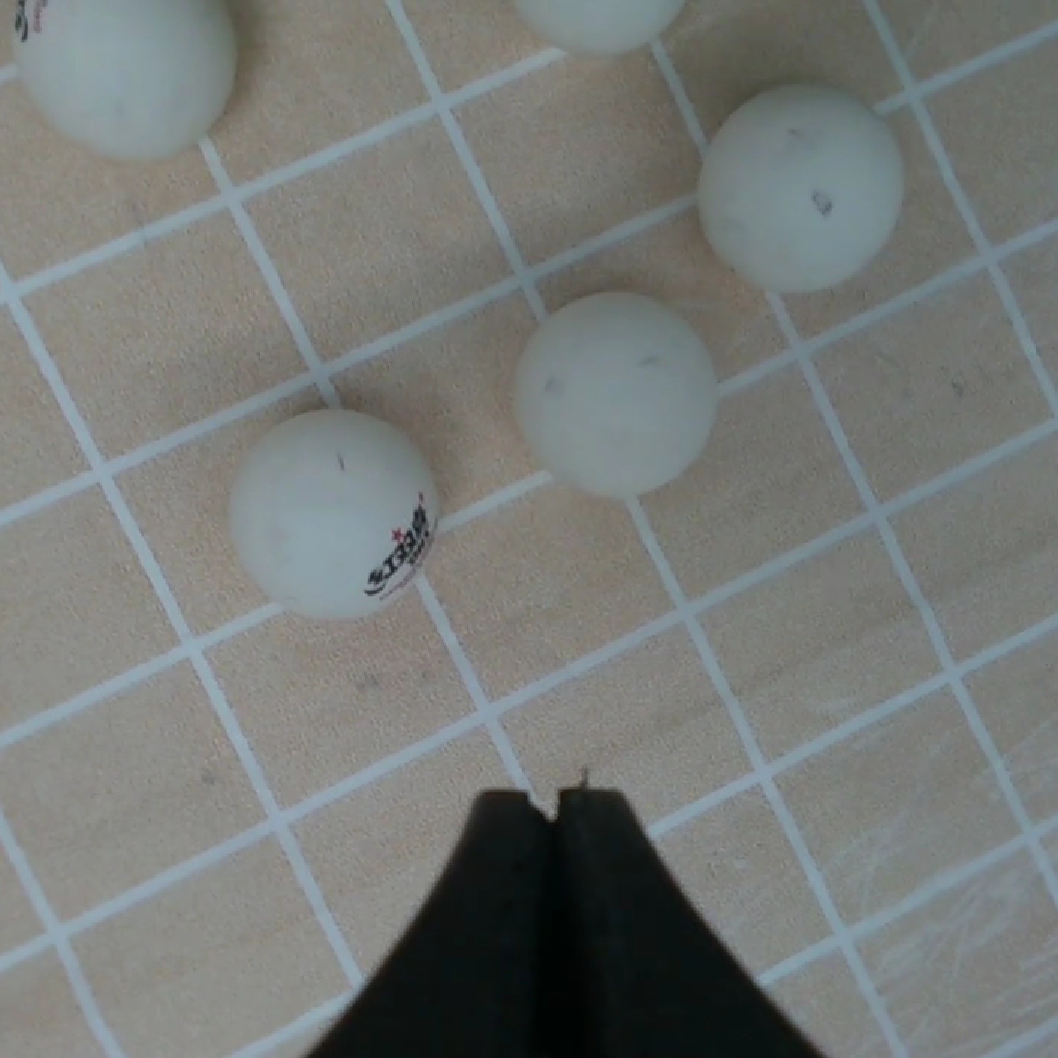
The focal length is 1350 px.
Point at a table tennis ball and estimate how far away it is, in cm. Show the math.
Position in the image: (802, 174)
Edge pixels: (719, 133), (884, 243)
Span in pixels = √((884 - 719)² + (243 - 133)²) = 198 px
Physical span ≈ 3.9 cm
Depth = focal length × physical span / span in pixels = 1350 × 3.9 / 198 = 26.6 cm
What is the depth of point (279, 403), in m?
0.277
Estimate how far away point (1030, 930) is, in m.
0.299
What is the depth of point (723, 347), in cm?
29.1
